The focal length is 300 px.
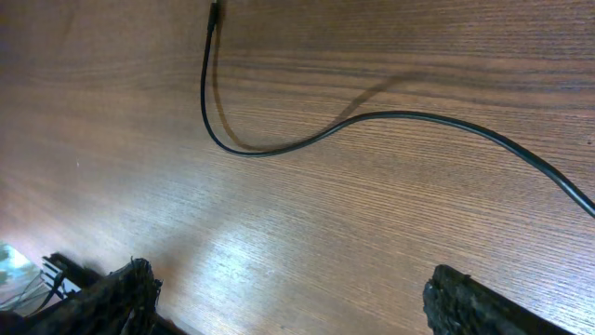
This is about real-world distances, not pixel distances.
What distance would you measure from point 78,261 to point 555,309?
65.2 cm

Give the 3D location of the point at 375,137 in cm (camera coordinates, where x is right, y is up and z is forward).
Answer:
(6.3, 2.3, 23.6)

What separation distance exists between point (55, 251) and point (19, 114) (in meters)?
0.278

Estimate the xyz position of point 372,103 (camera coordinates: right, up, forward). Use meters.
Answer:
(0.060, 0.049, 0.234)

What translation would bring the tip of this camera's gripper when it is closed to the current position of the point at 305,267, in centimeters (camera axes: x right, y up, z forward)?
(1.0, -6.1, 19.0)

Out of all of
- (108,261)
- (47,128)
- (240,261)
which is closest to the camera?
(240,261)

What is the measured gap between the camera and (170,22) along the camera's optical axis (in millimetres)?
340

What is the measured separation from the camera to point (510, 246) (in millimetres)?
199

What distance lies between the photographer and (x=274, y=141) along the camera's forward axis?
0.285 m

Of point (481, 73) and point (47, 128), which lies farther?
point (47, 128)

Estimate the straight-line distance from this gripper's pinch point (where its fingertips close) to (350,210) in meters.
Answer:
0.167

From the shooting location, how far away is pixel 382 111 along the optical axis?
0.758ft

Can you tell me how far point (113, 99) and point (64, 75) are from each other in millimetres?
145

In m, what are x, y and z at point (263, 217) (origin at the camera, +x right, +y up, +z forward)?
(-0.031, -0.051, 0.303)

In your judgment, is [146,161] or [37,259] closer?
[146,161]

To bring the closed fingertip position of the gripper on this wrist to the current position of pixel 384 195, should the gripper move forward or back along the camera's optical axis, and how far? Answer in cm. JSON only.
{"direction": "forward", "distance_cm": 14.4}

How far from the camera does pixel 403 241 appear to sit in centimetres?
23.5

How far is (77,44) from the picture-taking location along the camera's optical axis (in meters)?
0.448

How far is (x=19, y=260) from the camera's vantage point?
1915 millimetres

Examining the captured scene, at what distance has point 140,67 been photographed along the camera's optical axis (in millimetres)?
376

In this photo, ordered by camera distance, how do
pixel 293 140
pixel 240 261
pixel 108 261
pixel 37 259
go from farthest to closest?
pixel 37 259 → pixel 108 261 → pixel 240 261 → pixel 293 140

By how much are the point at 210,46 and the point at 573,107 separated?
30.0 cm

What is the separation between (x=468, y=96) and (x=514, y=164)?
0.173 ft

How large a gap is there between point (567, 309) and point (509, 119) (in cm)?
12.4

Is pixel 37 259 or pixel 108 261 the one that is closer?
pixel 108 261

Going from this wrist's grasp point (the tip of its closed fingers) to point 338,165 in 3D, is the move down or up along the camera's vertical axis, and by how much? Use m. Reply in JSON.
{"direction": "up", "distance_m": 0.036}

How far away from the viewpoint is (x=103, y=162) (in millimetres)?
448
